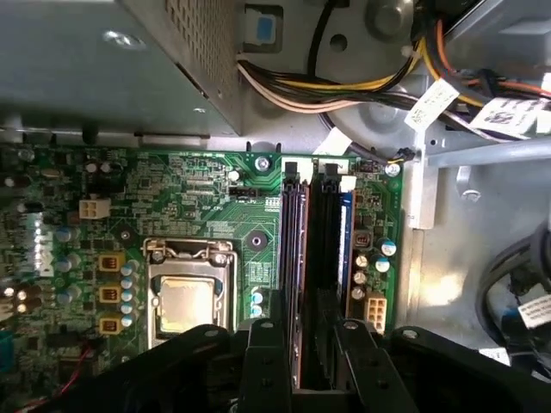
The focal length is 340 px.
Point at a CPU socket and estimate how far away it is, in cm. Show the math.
Location: (192, 273)
Opposite edges: (148, 293), (235, 288)
Size in the image = √((235 − 148)² + (293 − 288)²) = 87 px
True size ≈ 5.0 cm
Distance from the camera = focal length × true size / size in the image = 340 × 5.0 / 87 = 19.5 cm
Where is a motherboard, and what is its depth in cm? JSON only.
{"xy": [133, 247], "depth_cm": 19.4}
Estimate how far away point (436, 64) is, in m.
0.143
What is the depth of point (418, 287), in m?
0.212
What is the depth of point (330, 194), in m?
0.173
